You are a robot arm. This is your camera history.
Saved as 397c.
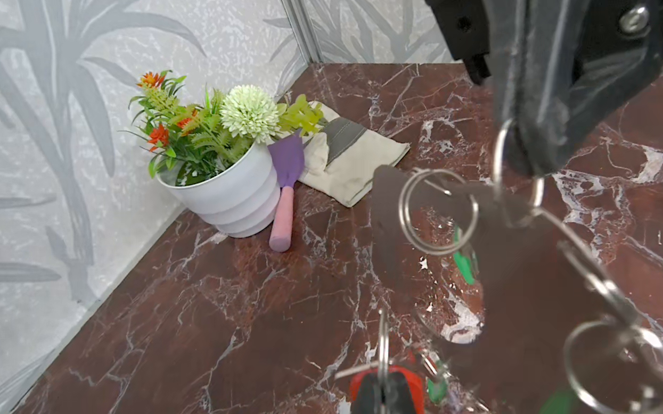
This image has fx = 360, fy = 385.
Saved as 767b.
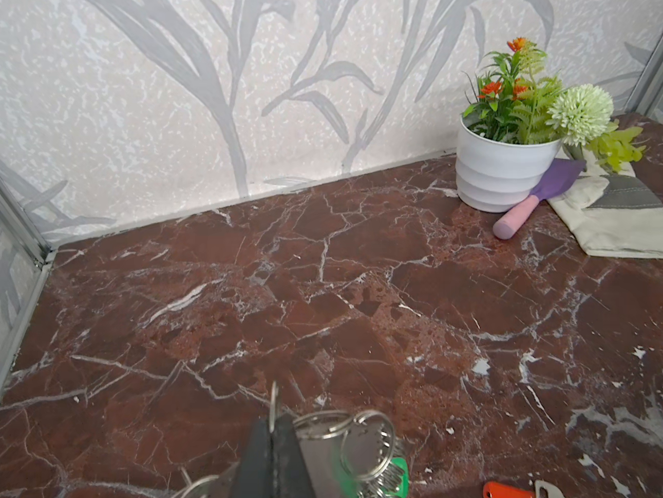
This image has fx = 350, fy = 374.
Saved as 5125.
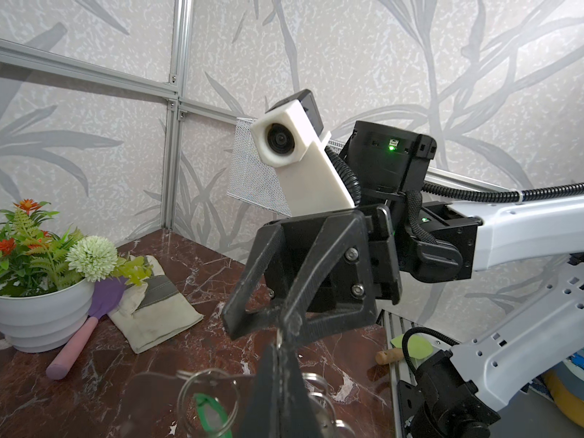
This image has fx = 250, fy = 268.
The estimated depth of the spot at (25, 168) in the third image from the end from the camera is 482 mm.
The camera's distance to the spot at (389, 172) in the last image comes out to 220 mm.
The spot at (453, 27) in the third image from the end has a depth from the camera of 140 mm.
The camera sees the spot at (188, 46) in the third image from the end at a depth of 623 mm.
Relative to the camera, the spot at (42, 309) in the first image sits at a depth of 518 mm.
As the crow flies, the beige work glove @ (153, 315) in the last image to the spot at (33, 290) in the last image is 184 mm.
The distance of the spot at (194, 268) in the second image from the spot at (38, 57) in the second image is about 347 mm.
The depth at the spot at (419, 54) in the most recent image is 537 mm.
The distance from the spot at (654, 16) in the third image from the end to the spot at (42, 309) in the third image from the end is 645 mm.
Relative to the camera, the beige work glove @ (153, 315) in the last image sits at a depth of 468 mm.
